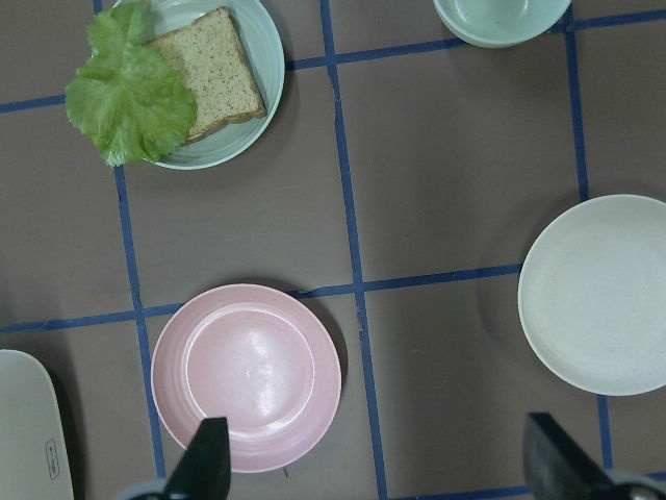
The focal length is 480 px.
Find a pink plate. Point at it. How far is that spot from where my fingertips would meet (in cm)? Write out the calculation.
Where the fingertips would meet: at (373, 425), depth ≈ 16.0 cm
Pink plate: at (244, 354), depth ≈ 52.3 cm
Forward = object depth - fingertip depth = 52.3 - 16.0 = 36.3 cm
Right of the fingertips ≈ -11.2 cm
Down from the fingertips ≈ 5.4 cm
Distance = √(forward² + right² + down²) = √(36.3² + (-11.2)² + 5.4²) = 38.4 cm
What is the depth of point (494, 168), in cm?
50.2
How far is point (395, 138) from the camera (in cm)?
50.6
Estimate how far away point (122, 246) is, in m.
0.527
